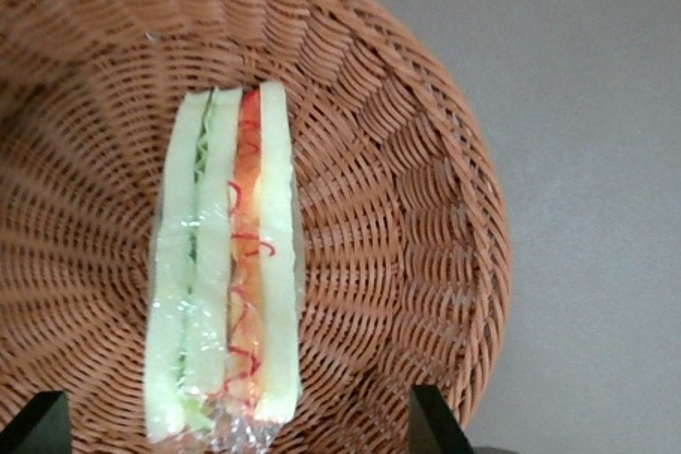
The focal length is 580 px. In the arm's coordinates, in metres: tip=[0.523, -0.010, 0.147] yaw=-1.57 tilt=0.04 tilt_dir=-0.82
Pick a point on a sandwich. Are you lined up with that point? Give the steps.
Sandwich: pixel (228, 274)
Going straight down, the gripper lands at: (277, 357)
Offset right in the image ≈ -0.017 m
Offset up in the image ≈ 0.024 m
Image right, in the arm's axes = (cos(yaw), sin(yaw)) = (cos(-1.57), sin(-1.57)) = (0.001, -1.000)
Image up, in the arm's axes = (-sin(yaw), cos(yaw)) = (1.000, 0.001)
Move = offset right * image right + offset up * image up = -0.017 * (0.001, -1.000) + 0.024 * (1.000, 0.001) = (0.024, 0.017) m
Goal = tip + move = (0.523, -0.010) + (0.024, 0.017) = (0.547, 0.007) m
Distance to move = sqrt(0.024^2 + 0.017^2) = 0.029 m
Lined up (within 0.02 m)? 0.029 >= 0.02, so no
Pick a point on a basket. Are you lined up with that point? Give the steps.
Basket: pixel (15, 213)
Going straight down, the gripper lands at: (277, 357)
Offset right in the image ≈ -0.130 m
Offset up in the image ≈ 0.034 m
Image right, in the arm's axes = (cos(yaw), sin(yaw)) = (cos(-1.57), sin(-1.57)) = (0.001, -1.000)
Image up, in the arm's axes = (-sin(yaw), cos(yaw)) = (1.000, 0.001)
Move = offset right * image right + offset up * image up = -0.130 * (0.001, -1.000) + 0.034 * (1.000, 0.001) = (0.034, 0.130) m
Goal = tip + move = (0.523, -0.010) + (0.034, 0.130) = (0.557, 0.120) m
Distance to move = sqrt(0.034^2 + 0.130^2) = 0.134 m
Lined up (within 0.02 m)? 0.134 >= 0.02, so no
